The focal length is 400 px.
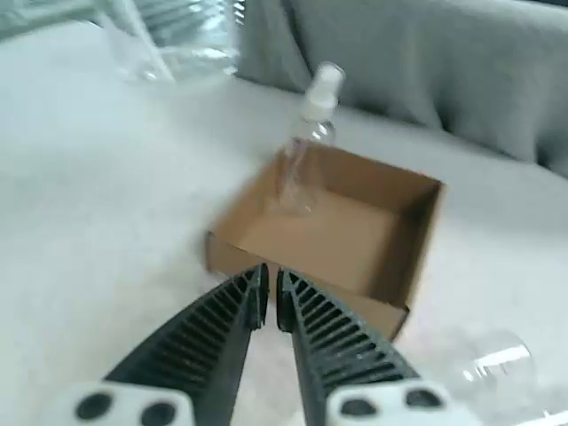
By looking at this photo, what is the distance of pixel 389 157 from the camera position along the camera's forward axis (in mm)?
501

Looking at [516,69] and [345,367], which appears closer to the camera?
[345,367]

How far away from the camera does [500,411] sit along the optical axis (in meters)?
0.297

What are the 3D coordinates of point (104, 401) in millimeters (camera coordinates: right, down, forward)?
(-35, 34, 73)

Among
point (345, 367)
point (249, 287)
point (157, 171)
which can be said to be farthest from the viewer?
point (157, 171)

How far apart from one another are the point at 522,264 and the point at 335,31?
33.8 centimetres

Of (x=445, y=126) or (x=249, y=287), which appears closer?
(x=249, y=287)

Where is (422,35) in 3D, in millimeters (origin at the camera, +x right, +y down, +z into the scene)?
(144, -198, 449)

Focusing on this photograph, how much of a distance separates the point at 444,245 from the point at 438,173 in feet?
0.387

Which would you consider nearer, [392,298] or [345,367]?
[345,367]

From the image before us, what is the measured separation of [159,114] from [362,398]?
0.497 m

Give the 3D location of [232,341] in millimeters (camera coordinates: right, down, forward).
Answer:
(-15, 32, 101)

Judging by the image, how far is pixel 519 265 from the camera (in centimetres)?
40.0

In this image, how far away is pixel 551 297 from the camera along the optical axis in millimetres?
377

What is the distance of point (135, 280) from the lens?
0.336 metres

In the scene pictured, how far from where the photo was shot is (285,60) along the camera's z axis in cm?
55.5

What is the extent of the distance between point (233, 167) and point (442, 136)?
0.287 meters

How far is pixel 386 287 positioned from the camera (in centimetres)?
37.8

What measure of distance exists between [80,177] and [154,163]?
0.246 feet

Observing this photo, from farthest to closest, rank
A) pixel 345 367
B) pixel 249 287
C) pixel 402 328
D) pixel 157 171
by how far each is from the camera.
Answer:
pixel 157 171
pixel 402 328
pixel 249 287
pixel 345 367

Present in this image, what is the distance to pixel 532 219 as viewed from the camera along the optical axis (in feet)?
1.479

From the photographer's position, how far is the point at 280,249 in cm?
39.3

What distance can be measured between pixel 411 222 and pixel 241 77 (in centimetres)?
34.3
